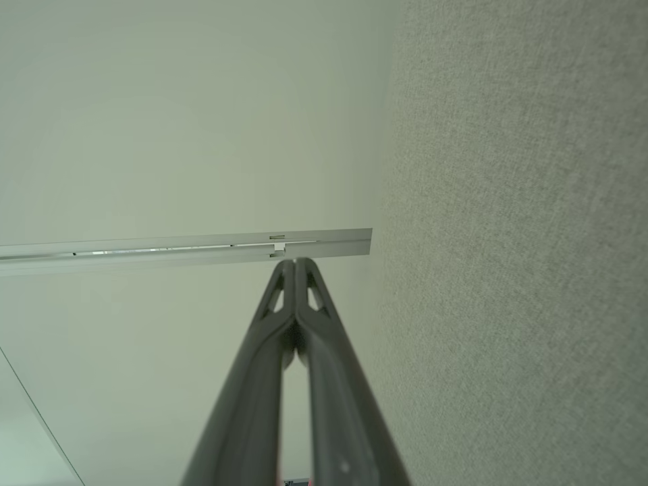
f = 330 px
The picture puts the point at (632, 165) at a depth of 12.6cm.
From the camera's viewpoint, the closer of the point at (338, 267) and the point at (523, 123) is the point at (523, 123).
From the viewpoint, the point at (11, 412) is farther than the point at (451, 217) by approximately 56.1cm.
The point at (338, 267) lies at a distance from the point at (523, 123) of about 66.0cm.
